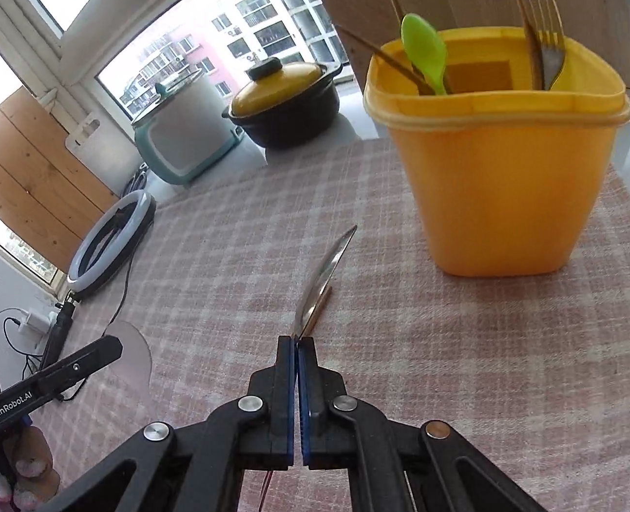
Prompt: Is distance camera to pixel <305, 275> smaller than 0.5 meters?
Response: yes

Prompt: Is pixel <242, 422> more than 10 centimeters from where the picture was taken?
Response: no

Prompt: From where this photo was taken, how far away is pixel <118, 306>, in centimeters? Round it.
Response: Approximately 37 centimeters.

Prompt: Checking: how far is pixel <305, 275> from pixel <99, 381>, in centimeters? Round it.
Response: Approximately 31 centimeters.

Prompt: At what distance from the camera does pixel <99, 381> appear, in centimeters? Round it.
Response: Roughly 29 centimeters from the viewpoint.

